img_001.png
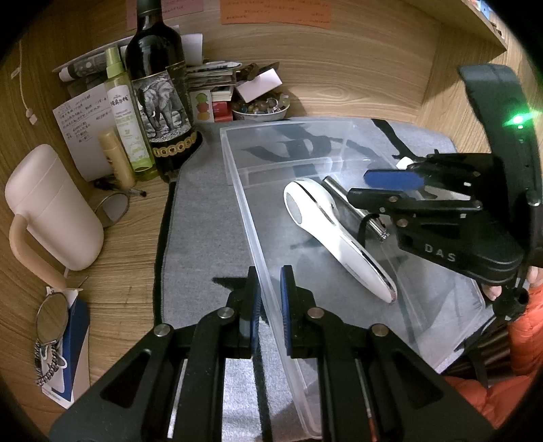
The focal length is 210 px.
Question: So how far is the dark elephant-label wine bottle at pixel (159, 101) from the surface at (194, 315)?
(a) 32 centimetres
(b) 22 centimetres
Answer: b

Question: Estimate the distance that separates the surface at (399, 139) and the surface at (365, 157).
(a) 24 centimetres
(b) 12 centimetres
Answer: a

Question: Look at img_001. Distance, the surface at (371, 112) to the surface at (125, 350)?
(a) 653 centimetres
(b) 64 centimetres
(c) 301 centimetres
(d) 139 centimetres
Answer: b

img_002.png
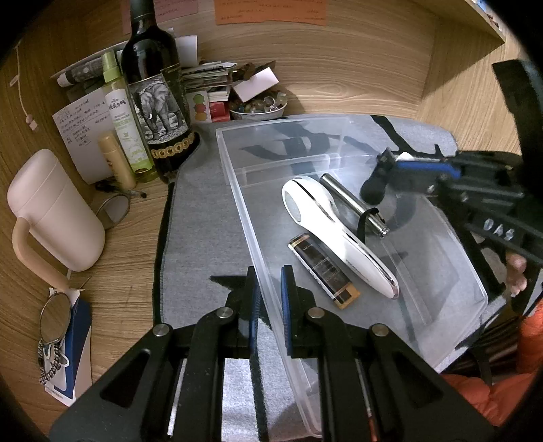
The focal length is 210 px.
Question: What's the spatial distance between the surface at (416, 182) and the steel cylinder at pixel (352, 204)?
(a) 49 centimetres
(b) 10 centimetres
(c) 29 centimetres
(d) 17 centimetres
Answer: b

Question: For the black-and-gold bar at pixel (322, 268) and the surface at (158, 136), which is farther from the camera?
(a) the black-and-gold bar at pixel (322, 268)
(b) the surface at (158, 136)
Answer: b

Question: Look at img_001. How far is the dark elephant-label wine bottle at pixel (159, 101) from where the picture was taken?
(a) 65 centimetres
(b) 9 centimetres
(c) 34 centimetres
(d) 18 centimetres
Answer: d

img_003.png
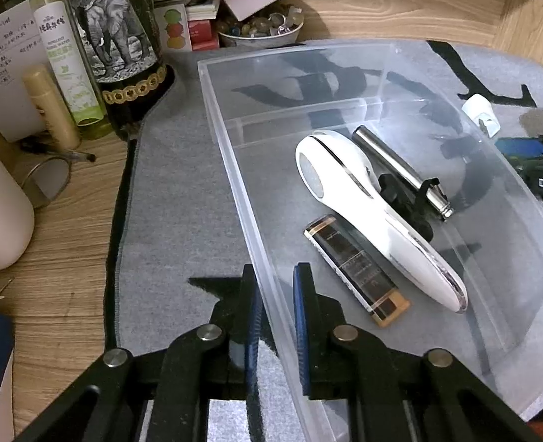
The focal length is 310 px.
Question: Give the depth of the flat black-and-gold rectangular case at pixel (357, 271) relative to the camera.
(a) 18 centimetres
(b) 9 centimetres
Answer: a

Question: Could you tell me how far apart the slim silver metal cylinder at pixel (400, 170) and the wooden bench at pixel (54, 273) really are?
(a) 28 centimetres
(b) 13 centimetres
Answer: a

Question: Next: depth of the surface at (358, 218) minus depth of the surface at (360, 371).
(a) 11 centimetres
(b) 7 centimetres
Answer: a

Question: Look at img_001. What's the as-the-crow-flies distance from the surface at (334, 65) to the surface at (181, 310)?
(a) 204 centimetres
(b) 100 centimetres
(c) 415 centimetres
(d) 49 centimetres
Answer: d

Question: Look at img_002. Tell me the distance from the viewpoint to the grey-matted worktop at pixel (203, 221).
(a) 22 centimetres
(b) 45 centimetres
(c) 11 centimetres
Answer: a

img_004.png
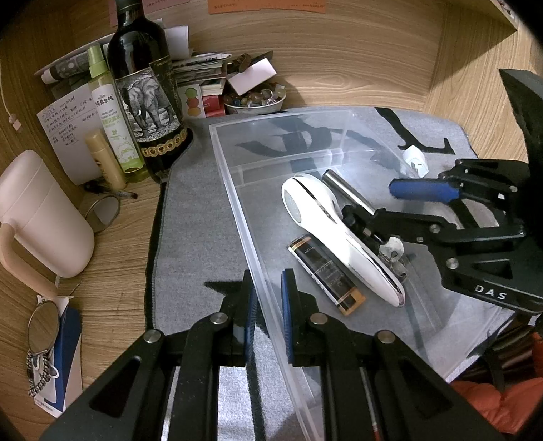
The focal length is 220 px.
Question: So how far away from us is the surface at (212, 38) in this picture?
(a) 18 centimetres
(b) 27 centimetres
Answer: b

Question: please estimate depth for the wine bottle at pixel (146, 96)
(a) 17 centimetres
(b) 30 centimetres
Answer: a

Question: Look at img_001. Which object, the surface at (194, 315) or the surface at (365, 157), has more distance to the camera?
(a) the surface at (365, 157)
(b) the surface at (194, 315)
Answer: a

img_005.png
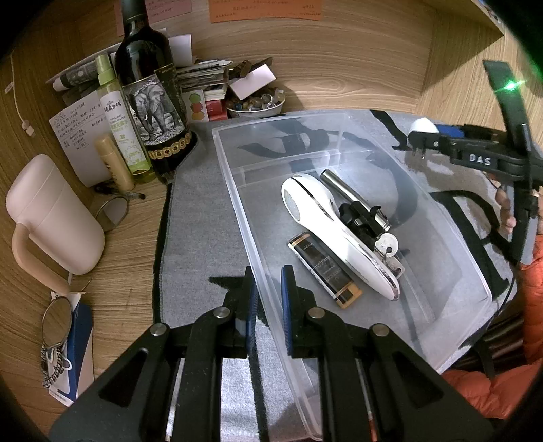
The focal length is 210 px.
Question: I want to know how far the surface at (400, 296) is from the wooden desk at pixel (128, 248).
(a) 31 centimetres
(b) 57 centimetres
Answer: a

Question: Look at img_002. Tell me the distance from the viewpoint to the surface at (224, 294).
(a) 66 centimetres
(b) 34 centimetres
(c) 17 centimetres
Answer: c

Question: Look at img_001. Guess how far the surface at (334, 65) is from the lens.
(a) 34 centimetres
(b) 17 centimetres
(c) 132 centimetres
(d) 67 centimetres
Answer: a

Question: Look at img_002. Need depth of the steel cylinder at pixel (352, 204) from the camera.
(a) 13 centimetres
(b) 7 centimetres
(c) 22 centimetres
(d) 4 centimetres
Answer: c

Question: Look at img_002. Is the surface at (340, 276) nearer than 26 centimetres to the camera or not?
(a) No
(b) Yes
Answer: b

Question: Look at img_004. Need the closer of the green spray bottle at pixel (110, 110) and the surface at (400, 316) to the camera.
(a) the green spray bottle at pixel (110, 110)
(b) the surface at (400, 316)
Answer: b

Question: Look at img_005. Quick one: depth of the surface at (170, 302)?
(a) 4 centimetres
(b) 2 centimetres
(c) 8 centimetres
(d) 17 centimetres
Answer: d

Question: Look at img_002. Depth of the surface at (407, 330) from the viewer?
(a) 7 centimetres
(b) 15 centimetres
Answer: b

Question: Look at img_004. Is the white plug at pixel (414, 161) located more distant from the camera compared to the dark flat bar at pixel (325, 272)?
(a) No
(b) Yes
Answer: b

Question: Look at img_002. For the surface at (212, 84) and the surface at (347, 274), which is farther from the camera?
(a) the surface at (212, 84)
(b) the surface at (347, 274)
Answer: a

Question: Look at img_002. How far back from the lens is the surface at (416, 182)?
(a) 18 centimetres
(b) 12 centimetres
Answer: b

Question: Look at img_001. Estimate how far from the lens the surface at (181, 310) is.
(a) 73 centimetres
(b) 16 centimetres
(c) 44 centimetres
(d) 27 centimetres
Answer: b

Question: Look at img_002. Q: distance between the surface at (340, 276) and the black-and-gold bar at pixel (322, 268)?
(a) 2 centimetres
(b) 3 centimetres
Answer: a

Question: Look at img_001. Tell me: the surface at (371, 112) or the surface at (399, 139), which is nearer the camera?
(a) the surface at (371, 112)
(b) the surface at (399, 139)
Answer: b

